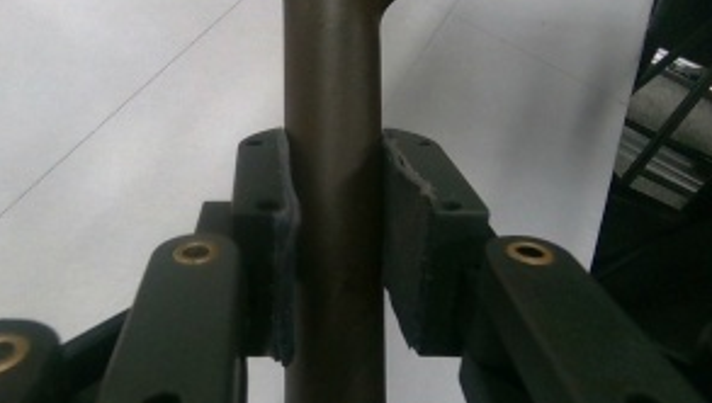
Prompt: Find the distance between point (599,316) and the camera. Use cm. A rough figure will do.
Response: Around 7 cm.

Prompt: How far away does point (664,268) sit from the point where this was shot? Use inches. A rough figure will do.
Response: Around 12 in.

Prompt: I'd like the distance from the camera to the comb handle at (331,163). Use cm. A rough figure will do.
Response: Around 10 cm.

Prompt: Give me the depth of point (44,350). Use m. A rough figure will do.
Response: Around 0.06 m.

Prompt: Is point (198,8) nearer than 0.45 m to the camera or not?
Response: Yes.

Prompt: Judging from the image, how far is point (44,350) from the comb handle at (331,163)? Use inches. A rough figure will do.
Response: Around 2 in.

